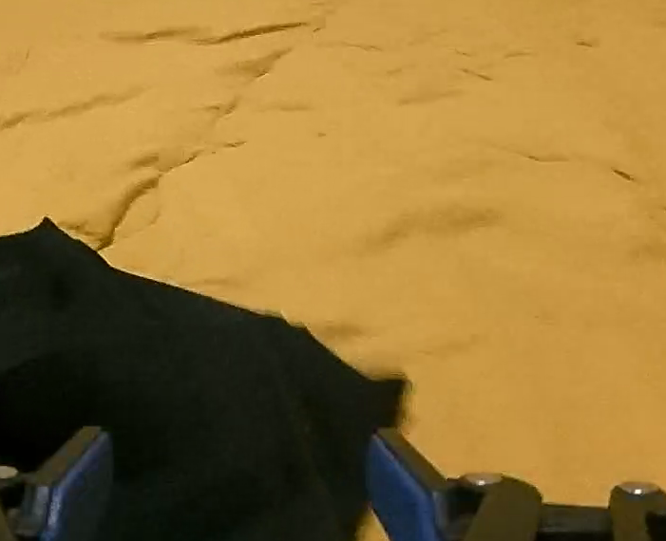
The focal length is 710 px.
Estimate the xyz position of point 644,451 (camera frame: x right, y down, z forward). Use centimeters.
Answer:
(12.2, 6.9, 25.2)

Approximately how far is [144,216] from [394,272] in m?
0.157

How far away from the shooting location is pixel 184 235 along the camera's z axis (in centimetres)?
40.0

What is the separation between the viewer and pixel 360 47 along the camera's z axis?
78.3cm

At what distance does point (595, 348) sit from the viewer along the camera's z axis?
30.9 centimetres

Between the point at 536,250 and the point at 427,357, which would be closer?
the point at 427,357

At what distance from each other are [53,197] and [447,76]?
0.406 metres

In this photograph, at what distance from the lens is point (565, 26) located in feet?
2.945

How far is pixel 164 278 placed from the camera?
0.363m

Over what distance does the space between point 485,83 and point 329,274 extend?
0.371 m

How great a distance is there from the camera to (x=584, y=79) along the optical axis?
68.2cm

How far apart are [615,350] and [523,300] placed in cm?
5.5

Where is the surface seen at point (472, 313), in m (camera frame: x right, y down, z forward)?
(0.067, 0.020, 0.335)

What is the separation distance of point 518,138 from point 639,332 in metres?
0.245

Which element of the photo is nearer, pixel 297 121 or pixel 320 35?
pixel 297 121

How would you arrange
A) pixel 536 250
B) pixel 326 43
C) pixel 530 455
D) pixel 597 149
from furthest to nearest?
pixel 326 43
pixel 597 149
pixel 536 250
pixel 530 455

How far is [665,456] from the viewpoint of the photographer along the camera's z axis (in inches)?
9.78

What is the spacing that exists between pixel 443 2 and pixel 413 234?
711mm

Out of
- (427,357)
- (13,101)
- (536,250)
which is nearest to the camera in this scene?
(427,357)

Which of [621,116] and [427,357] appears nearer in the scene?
[427,357]

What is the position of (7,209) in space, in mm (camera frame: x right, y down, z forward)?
(-210, -40, 426)

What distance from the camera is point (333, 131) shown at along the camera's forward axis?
54.0 cm

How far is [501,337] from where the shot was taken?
31.8cm
